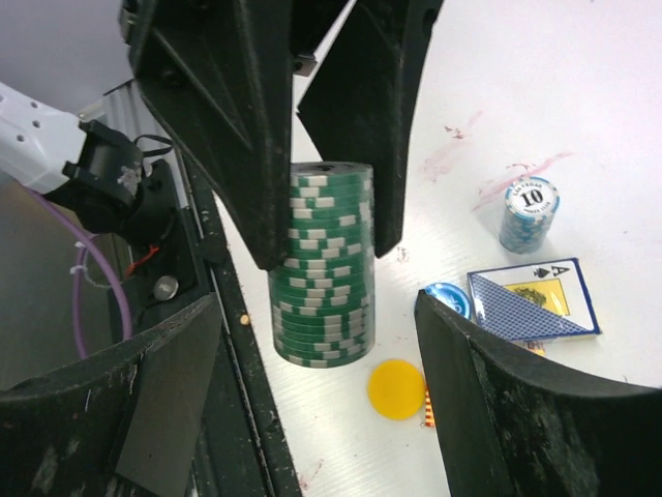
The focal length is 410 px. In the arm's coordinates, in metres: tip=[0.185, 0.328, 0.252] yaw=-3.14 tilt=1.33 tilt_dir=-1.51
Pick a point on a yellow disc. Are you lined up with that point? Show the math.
Yellow disc: at (396, 385)
Where the gripper would land if it went straight down: (317, 304)
Offset right in the picture ≈ 0.004 m
Offset up in the picture ≈ 0.002 m
Picture right, in the arm's axes = (cos(yaw), sin(yaw)) = (cos(-3.14), sin(-3.14)) = (-1.000, -0.002)
Picture up, in the arm's axes = (-sin(yaw), cos(yaw)) = (0.002, -1.000)
Move = offset right × picture right + offset up × picture up = 0.004 × (-1.000, -0.002) + 0.002 × (0.002, -1.000) = (-0.004, -0.002) m
Goal = tip + move = (0.185, 0.328) + (-0.004, -0.002) = (0.181, 0.326) m
Length of the move = √((-0.004)² + (-0.002)²) = 0.004 m
Lined up (within 0.02 m)? 0.004 < 0.02, so yes
